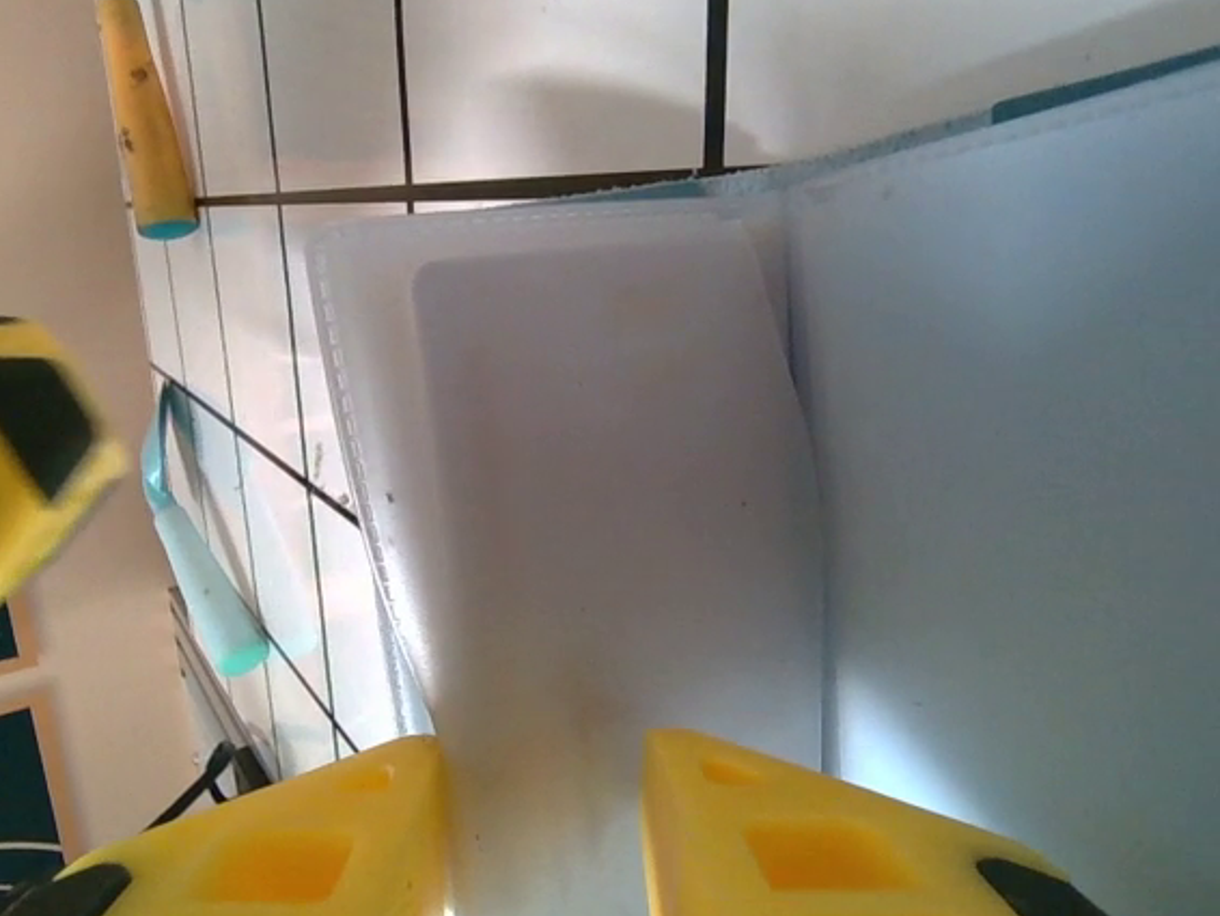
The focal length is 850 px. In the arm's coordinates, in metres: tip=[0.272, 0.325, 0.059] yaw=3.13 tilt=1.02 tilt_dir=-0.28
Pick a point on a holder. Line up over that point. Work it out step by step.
Holder: at (1005, 475)
Spot straight below the gripper: (548, 776)
Error right in the image ~ 0.022 m
Error up in the image ~ 0.031 m
Image right, in the arm's axes = (cos(yaw), sin(yaw)) = (cos(3.13), sin(3.13)) = (-1.000, 0.012)
Image up, in the arm's axes = (-sin(yaw), cos(yaw)) = (-0.012, -1.000)
Move = error right * image right + error up * image up = 0.022 * (-1.000, 0.012) + 0.031 * (-0.012, -1.000) = (-0.022, -0.031) m
New position = tip + move = (0.272, 0.325) + (-0.022, -0.031) = (0.250, 0.294) m
Length of the move = sqrt((-0.022)**2 + (-0.031)**2) = 0.038 m
Lined up already (within 0.02 m)? 0.038 >= 0.02, so no
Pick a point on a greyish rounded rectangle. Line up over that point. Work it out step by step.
Greyish rounded rectangle: at (598, 496)
Spot straight below the gripper: (548, 776)
Error right in the image ~ -0.002 m
Error up in the image ~ 0.030 m
Image right, in the arm's axes = (cos(yaw), sin(yaw)) = (cos(3.13), sin(3.13)) = (-1.000, 0.012)
Image up, in the arm's axes = (-sin(yaw), cos(yaw)) = (-0.012, -1.000)
Move = error right * image right + error up * image up = -0.002 * (-1.000, 0.012) + 0.030 * (-0.012, -1.000) = (0.002, -0.030) m
New position = tip + move = (0.272, 0.325) + (0.002, -0.030) = (0.274, 0.295) m
Length of the move = sqrt(0.002**2 + (-0.030)**2) = 0.030 m
Lined up already (within 0.02 m)? 0.030 >= 0.02, so no
